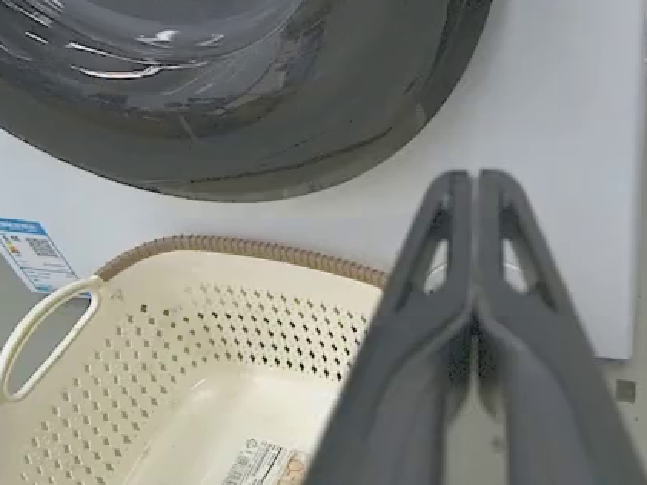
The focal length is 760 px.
Prompt: Checking: how far is the point at (397, 62) from my camera right now (meters)? Digits only.
Response: 0.40

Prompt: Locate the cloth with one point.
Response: No cloth in this image

Prompt: Guess how far the point at (326, 135) is from the lens. Answer in meters. Digits only.
Response: 0.47

